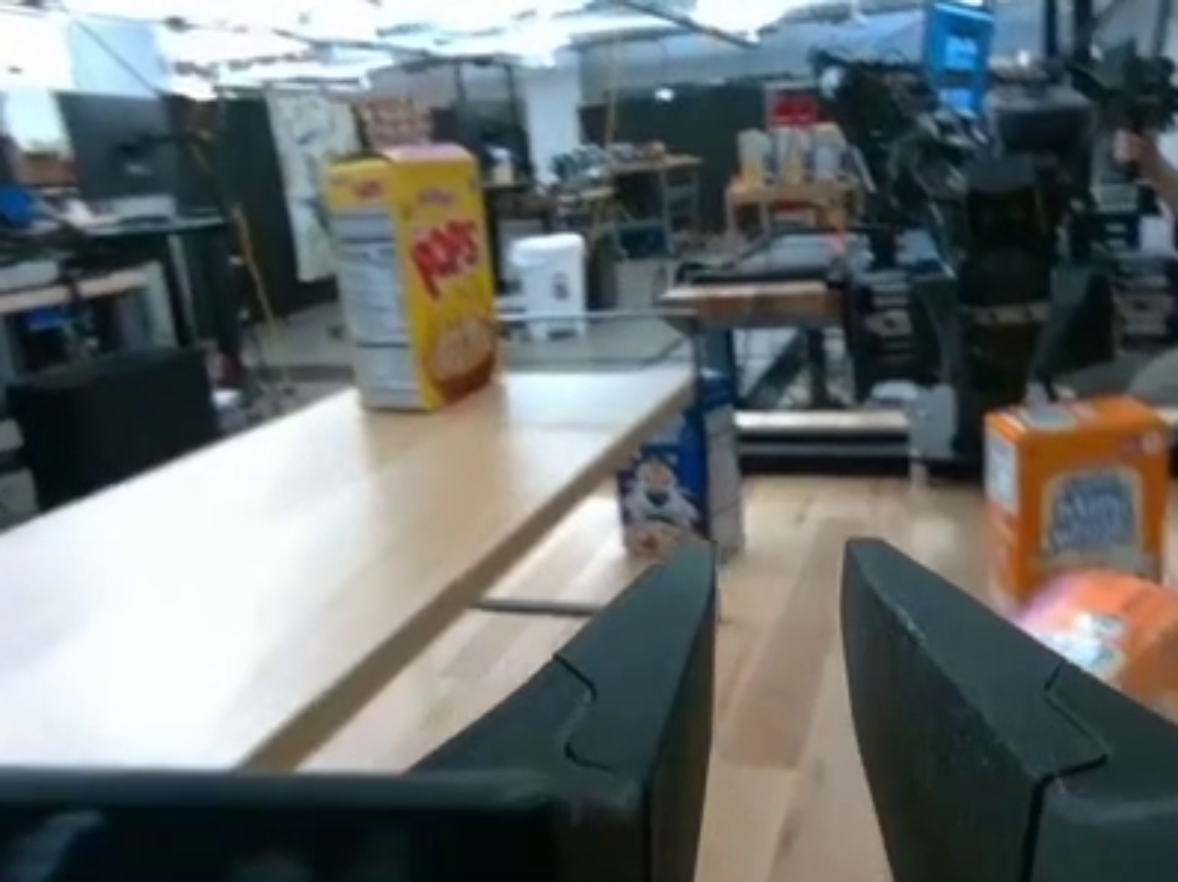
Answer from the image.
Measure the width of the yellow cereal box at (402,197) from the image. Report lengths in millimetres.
78 mm
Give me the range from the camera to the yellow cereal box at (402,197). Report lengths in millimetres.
451 mm
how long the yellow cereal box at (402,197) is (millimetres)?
124 mm
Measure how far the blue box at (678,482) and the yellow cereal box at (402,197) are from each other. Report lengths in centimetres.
25.0 cm
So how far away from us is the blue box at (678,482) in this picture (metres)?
0.612 m
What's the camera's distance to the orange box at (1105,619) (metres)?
0.272 m
